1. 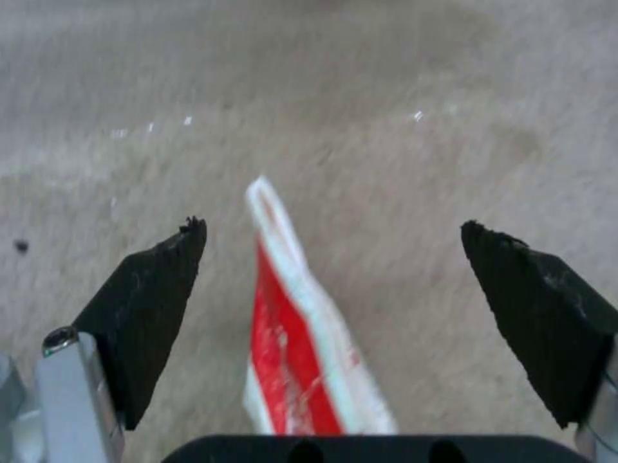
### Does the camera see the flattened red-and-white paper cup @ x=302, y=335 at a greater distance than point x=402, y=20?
no

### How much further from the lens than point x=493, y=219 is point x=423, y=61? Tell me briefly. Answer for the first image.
Estimated 7.0 centimetres.

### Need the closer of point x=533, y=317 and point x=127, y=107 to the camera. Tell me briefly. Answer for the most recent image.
Closer: point x=533, y=317

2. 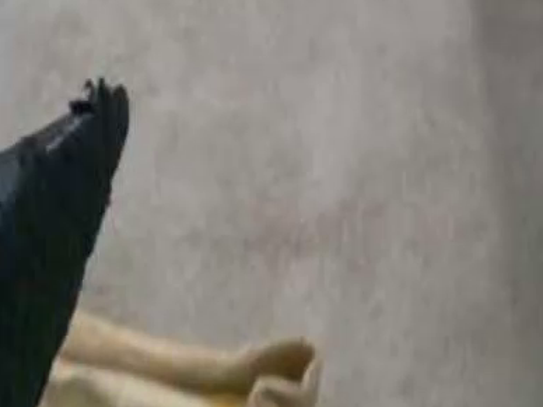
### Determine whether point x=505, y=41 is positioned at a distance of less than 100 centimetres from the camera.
yes

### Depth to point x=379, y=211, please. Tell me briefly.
About 48.7 centimetres.

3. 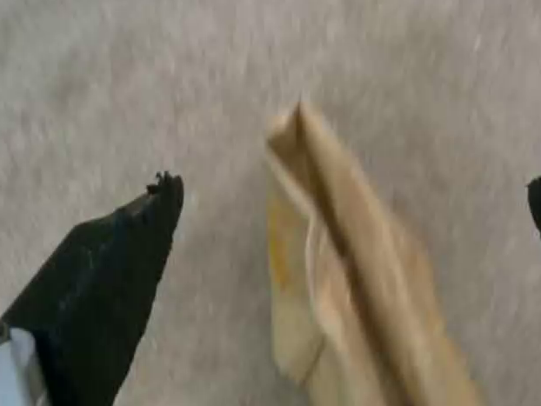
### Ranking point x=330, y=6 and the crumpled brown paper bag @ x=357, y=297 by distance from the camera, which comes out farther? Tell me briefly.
Point x=330, y=6, I'd say.

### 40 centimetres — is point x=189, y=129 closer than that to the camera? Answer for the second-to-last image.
no

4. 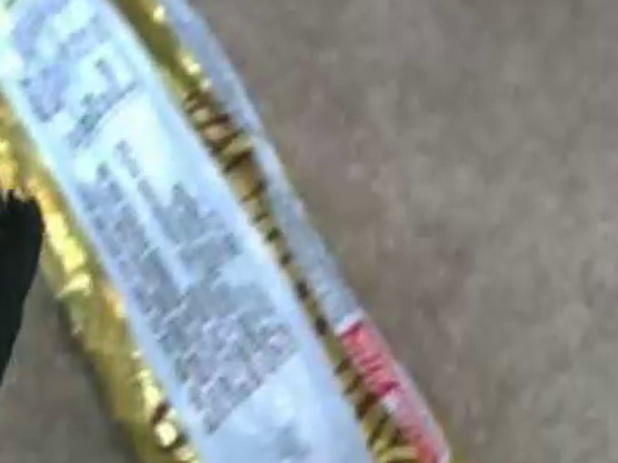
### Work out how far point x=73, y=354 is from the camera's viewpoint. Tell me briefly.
Estimated at 17.6 centimetres.

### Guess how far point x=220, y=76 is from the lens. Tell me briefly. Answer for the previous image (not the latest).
25.1 centimetres, roughly.

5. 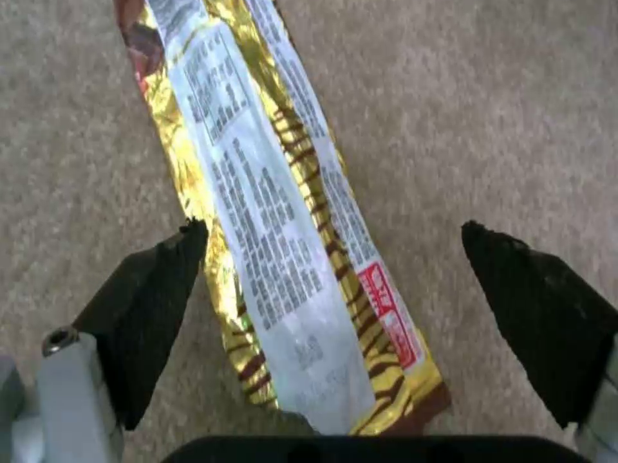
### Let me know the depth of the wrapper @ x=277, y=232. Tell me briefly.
I'd say 11.9 centimetres.

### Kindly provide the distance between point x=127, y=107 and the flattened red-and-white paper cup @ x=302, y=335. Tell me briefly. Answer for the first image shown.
Best guess: 24.8 centimetres.

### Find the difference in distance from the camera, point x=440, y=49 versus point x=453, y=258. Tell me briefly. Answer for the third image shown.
Estimated 3.5 centimetres.

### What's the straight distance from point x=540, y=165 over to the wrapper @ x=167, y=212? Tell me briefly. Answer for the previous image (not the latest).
Looks like 12.6 centimetres.

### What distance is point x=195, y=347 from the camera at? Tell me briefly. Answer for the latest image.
Point x=195, y=347 sits about 11.8 centimetres away.

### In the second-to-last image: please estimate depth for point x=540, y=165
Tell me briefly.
Point x=540, y=165 sits about 24.8 centimetres away.

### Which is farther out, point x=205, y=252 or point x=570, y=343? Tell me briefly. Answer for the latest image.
Point x=205, y=252 is the farther one.

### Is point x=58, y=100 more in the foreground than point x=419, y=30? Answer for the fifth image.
yes

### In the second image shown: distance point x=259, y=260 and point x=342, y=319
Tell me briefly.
~6.6 centimetres

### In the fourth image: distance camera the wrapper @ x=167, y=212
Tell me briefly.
Roughly 18.5 centimetres.

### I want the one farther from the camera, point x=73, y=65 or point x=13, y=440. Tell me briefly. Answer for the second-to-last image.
Point x=73, y=65 is the more distant one.

